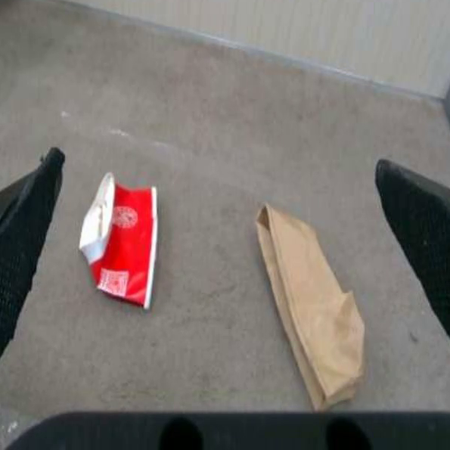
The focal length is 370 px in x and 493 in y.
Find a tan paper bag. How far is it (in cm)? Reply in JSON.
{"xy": [315, 307], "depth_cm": 43.9}
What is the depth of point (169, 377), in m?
0.413
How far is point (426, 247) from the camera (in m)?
0.097
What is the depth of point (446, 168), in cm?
75.1
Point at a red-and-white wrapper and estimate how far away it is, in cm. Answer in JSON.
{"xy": [121, 246], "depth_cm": 50.1}
